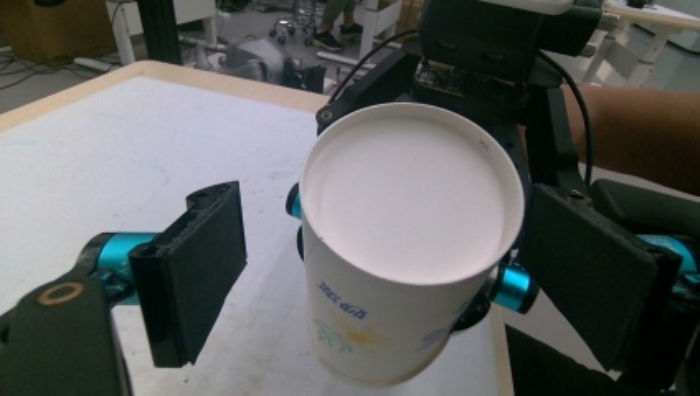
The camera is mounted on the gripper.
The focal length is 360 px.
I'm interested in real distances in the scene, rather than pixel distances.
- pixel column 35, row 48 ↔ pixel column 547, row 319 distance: 273 cm
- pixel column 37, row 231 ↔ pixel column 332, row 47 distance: 297 cm
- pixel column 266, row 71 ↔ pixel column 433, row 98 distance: 187 cm
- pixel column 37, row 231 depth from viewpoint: 28 cm
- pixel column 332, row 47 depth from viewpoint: 295 cm
